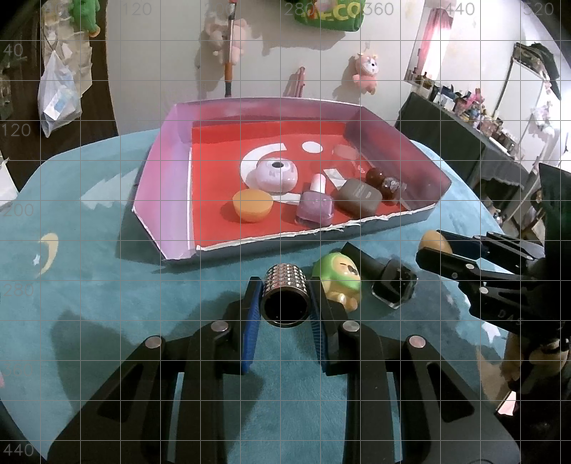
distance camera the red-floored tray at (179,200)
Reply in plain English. Seen from the camera, the red-floored tray at (179,200) lies at a depth of 0.209m.
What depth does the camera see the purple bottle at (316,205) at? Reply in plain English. In this image, the depth of the purple bottle at (316,205) is roughly 0.205m.
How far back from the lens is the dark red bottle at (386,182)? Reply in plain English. In this image, the depth of the dark red bottle at (386,182) is roughly 0.253m.
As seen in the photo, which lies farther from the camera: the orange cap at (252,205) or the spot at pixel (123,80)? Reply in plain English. Between the orange cap at (252,205) and the spot at pixel (123,80), the more distant from the lens is the spot at pixel (123,80).
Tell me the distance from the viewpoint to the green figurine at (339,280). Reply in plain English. The range from the camera to the green figurine at (339,280) is 0.144m.
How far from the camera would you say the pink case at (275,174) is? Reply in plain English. The range from the camera to the pink case at (275,174) is 0.226m.
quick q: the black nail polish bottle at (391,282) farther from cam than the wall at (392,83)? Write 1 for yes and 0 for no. 0
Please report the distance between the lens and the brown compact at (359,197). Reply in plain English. The camera depth at the brown compact at (359,197) is 0.228m.
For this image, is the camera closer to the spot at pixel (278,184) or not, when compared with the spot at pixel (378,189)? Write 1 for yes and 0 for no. 1
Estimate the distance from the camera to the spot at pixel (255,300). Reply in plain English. In this image, the depth of the spot at pixel (255,300) is roughly 0.094m.
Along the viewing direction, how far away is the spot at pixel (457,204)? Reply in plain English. Relative to the camera, the spot at pixel (457,204) sits at a depth of 0.298m.
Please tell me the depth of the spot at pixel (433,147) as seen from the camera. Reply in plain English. In camera coordinates, the spot at pixel (433,147) has a depth of 1.015m.
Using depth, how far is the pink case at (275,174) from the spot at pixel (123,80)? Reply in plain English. The pink case at (275,174) and the spot at pixel (123,80) are 1.223m apart.
